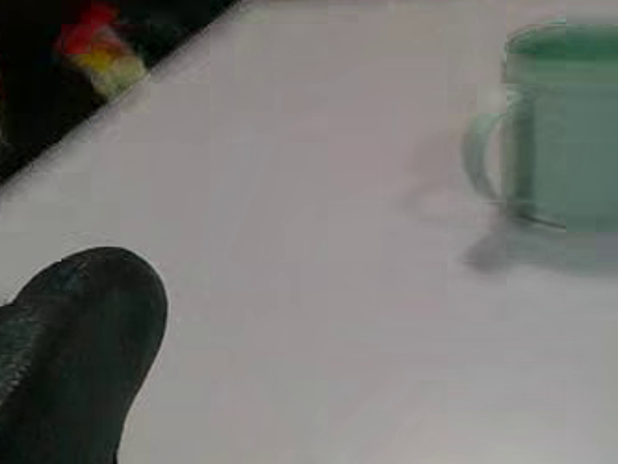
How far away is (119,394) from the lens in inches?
3.40

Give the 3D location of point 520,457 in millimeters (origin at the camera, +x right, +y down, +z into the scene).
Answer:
(73, 78, 259)

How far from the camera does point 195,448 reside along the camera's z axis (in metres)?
0.283

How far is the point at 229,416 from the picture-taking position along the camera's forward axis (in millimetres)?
294

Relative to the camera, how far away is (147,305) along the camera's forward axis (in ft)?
0.319

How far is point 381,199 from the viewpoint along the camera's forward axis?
0.416 meters

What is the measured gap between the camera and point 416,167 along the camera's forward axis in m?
0.439

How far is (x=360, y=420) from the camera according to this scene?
0.929ft

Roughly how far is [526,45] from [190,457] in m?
0.251

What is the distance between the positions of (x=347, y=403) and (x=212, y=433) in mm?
53

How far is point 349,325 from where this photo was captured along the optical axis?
1.084 ft

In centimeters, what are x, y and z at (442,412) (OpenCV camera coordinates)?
(5.0, 6.8, 28.1)

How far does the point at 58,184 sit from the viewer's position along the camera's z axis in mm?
490

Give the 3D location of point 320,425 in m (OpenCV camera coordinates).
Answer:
(0.004, 0.073, 0.284)

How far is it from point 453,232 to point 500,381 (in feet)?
0.349
